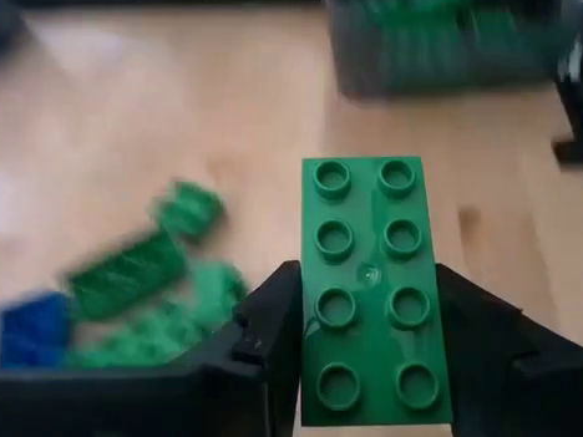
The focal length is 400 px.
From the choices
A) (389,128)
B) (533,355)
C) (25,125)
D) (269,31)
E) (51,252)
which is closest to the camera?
(533,355)

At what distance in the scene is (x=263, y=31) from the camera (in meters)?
0.395

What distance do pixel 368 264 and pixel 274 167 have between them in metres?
0.207

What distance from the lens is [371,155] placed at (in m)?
0.287

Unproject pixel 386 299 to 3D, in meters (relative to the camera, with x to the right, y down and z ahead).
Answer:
(0.021, 0.018, 0.087)

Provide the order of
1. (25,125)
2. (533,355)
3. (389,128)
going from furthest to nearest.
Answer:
(25,125) > (389,128) > (533,355)

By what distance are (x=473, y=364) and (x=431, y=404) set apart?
15 mm

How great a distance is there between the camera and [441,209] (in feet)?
0.830

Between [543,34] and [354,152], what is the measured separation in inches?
6.44

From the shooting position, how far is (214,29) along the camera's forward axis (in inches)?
15.95

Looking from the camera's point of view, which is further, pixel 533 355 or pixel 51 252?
pixel 51 252

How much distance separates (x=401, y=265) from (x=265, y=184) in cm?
19.9

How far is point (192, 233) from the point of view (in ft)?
0.810

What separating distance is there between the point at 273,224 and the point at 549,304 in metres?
0.168

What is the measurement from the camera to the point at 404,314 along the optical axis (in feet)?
0.280

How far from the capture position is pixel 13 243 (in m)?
0.278

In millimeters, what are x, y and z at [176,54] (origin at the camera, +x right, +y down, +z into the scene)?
(-107, -154, 387)

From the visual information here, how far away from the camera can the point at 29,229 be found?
28.3cm

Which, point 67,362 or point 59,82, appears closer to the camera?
point 67,362

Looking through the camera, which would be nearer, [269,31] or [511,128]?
[511,128]

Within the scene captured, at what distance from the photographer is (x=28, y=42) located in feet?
1.397

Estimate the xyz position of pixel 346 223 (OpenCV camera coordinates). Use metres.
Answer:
(0.013, 0.001, 0.094)

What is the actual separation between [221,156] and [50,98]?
0.179 m
